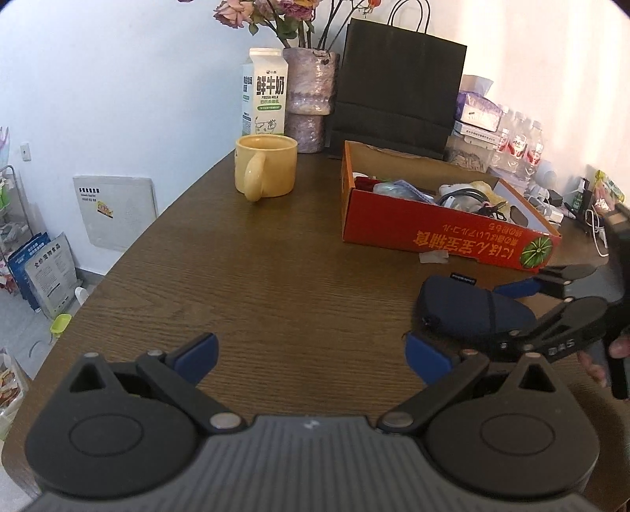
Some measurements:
Q1. i need the depth for the spot at [215, 51]
A1. ~58.9 centimeters.

Q2. i need the depth for the spot at [195, 70]
A2. ~62.3 centimeters.

Q3. i need the depth for the spot at [126, 198]
A3. ~88.1 centimeters.

Q4. i need the depth for the spot at [295, 128]
A4. ~60.7 centimeters.

Q5. i need the depth for the spot at [414, 20]
A5. ~49.3 centimeters.

